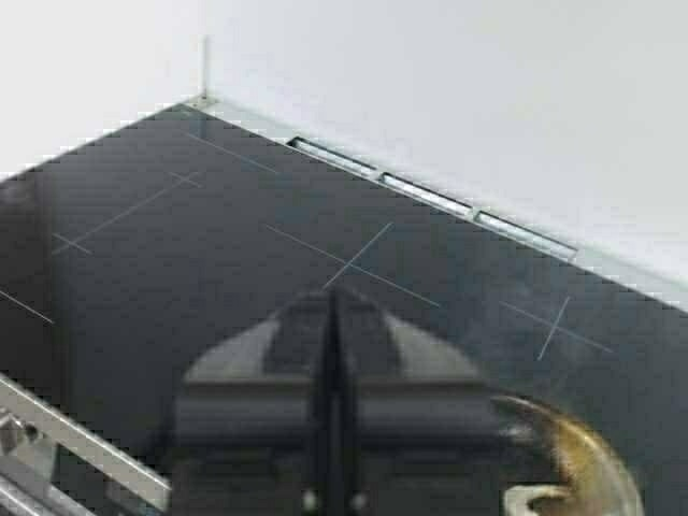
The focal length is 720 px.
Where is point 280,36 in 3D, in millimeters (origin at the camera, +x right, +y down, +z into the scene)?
(-86, -317, 932)

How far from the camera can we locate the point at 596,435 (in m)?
0.596

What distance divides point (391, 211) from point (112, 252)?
1.097 ft

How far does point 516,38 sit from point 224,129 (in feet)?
1.301

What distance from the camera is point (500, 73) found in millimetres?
827

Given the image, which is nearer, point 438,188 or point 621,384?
point 621,384

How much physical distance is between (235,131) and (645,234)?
53.6 cm

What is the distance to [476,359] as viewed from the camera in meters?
0.692

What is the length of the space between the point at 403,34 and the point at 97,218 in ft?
1.363

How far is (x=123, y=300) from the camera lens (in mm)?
662

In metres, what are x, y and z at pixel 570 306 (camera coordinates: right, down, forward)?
(0.245, 0.031, 0.783)

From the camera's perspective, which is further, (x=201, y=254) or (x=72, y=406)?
(x=201, y=254)

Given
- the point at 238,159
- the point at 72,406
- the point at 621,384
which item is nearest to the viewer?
the point at 72,406

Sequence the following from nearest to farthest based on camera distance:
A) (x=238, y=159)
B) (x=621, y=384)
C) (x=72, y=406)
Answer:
(x=72, y=406), (x=621, y=384), (x=238, y=159)

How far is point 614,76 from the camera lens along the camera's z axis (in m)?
0.773

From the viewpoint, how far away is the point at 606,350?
73.6cm

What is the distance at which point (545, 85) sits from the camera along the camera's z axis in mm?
810

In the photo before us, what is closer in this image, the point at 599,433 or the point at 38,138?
the point at 599,433

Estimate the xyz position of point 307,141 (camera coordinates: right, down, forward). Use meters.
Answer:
(-0.052, -0.188, 0.977)

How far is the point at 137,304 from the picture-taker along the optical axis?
2.170 ft

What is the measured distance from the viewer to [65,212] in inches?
29.75

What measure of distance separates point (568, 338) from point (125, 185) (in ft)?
1.696

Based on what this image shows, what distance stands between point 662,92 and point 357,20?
0.362 meters
